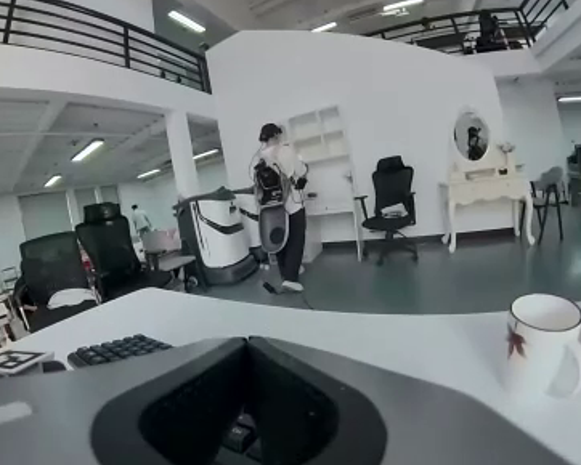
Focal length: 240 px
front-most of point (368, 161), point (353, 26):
Point (368, 161).
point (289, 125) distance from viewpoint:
3.14 meters.
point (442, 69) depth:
2.38 meters.
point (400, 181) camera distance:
2.71 meters.
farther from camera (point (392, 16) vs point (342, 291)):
Point (392, 16).
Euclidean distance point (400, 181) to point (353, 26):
6.02 meters.
